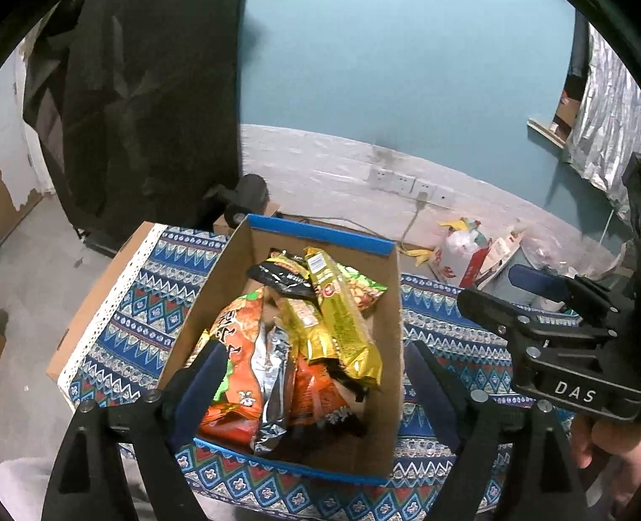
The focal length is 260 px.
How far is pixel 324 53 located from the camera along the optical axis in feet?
2.042

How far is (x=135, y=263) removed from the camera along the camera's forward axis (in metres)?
0.408

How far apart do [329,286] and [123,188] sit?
591mm

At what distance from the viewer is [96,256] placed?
84.6cm

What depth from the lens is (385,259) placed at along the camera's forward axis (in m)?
0.377

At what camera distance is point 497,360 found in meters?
0.374

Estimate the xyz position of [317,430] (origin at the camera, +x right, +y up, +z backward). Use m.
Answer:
(-0.003, -0.170, -0.218)

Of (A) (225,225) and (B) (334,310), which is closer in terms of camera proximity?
(B) (334,310)

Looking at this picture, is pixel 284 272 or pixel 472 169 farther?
pixel 472 169

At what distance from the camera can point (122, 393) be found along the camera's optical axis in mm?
240

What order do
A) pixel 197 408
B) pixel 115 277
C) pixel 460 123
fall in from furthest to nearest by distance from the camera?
pixel 460 123 → pixel 115 277 → pixel 197 408

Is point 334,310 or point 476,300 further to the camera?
point 334,310

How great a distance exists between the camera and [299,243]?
1.286ft

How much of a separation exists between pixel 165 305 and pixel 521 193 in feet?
3.887

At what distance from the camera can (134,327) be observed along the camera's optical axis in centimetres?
33.0

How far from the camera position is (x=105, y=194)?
498mm

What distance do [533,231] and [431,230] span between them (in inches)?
17.85

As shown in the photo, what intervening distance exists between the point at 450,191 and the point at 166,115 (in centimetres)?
94.9

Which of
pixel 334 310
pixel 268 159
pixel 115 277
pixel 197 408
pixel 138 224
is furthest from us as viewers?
pixel 268 159

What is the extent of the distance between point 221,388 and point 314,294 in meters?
0.156

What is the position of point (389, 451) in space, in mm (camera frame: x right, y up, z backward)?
(63, -169, -178)

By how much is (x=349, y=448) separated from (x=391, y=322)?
16.9 centimetres

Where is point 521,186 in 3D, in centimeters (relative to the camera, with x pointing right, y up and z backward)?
(78.7, 30.1, -75.1)
